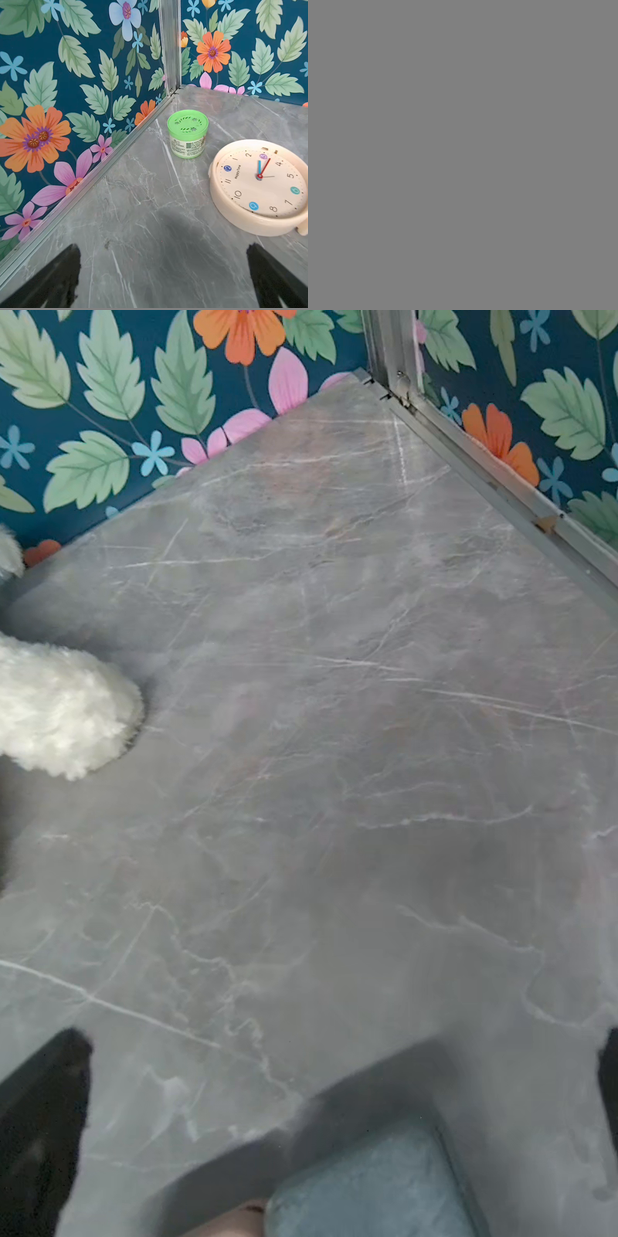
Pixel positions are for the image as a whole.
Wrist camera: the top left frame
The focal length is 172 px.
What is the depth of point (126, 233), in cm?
23.0
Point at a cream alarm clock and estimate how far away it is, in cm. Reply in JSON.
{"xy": [263, 186], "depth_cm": 22.2}
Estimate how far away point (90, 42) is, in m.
0.301
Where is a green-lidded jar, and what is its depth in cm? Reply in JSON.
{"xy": [187, 133], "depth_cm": 27.5}
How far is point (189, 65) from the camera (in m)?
0.489
